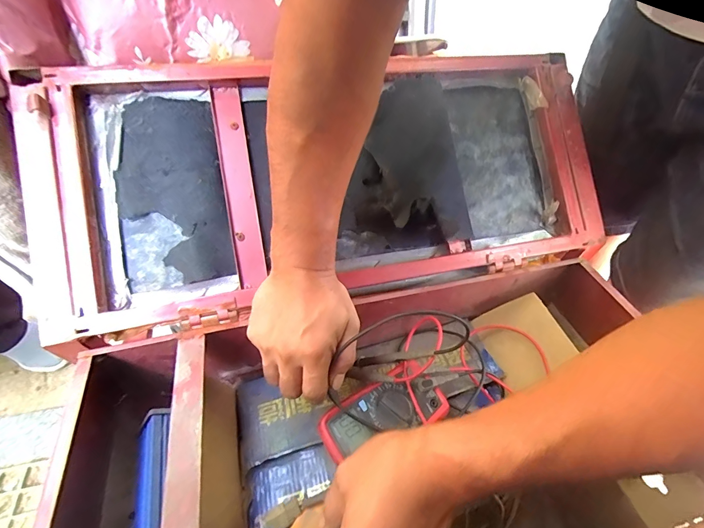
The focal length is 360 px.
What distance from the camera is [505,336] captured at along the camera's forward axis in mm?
452

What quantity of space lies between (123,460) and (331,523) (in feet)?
0.84

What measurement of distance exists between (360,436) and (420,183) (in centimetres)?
28.1

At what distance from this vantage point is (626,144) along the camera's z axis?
0.49 m

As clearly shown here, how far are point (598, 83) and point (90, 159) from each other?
0.62m

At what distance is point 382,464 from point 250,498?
204 mm

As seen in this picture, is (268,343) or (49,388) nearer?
(268,343)

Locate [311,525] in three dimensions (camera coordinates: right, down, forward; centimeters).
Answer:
(-3.5, 23.0, 31.8)

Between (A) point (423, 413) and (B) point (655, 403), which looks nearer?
(B) point (655, 403)

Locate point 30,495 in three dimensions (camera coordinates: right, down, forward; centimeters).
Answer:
(-61.1, 44.0, 70.1)

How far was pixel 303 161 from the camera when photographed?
0.28m

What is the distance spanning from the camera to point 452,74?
0.47m

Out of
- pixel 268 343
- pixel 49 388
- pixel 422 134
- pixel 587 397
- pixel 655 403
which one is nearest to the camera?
pixel 655 403

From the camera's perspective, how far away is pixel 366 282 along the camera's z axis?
1.342 ft

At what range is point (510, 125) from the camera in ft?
1.60

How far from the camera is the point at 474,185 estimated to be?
18.27 inches

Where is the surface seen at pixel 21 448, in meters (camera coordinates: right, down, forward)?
(-0.666, 0.371, 0.745)

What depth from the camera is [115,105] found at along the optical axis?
0.39 metres

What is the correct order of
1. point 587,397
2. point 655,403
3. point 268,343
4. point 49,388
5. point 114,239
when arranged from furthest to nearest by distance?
point 49,388 > point 114,239 > point 268,343 > point 587,397 > point 655,403

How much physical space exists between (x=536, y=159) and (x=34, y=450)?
3.502 feet

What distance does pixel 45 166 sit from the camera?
0.39 meters

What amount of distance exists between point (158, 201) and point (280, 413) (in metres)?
0.27

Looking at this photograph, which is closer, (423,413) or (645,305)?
(423,413)
